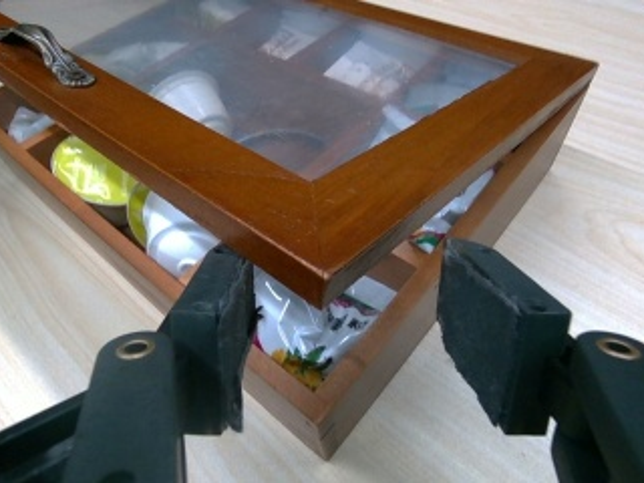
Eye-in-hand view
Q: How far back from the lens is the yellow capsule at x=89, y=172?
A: about 20.5 cm
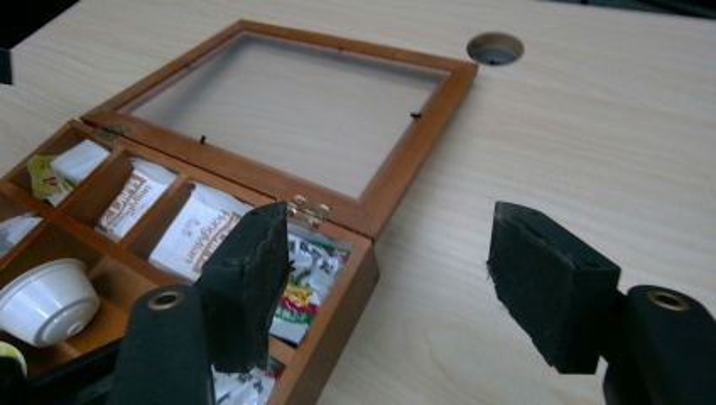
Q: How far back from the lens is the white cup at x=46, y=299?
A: about 20.6 cm
